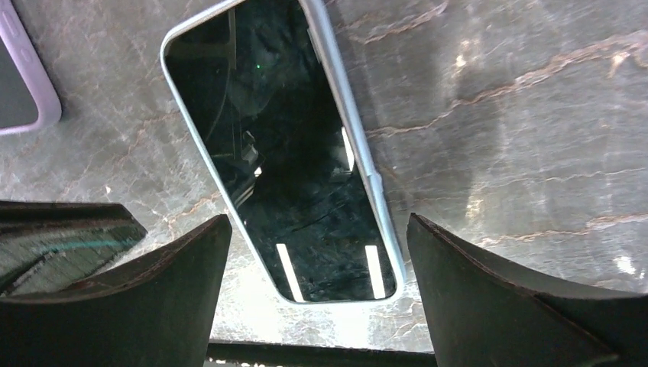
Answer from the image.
The surface at (521, 79) sits 12.3 cm from the camera.
Of the surface at (252, 291) and the surface at (184, 300), the one sitting further away is the surface at (252, 291).
From the viewpoint of this photo, the surface at (419, 279) is 13.2 cm away.
Measured from the camera, the surface at (513, 193) is 14.2 cm away.
